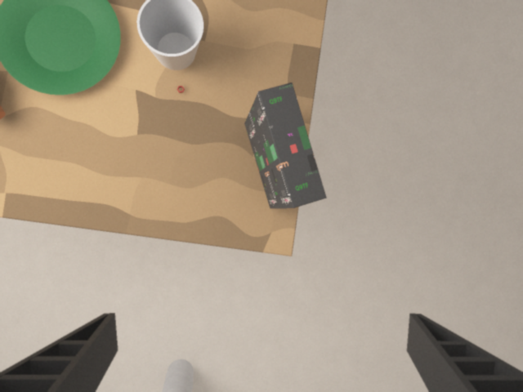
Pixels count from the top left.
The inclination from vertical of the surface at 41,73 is 67°.
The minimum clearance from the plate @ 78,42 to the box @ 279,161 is 0.206 m.
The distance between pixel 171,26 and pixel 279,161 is 0.297 m.
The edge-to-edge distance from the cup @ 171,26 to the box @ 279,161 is 0.108 m.
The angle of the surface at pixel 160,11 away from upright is 8°.
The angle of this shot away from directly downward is 8°.
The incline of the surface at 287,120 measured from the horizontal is 0°.
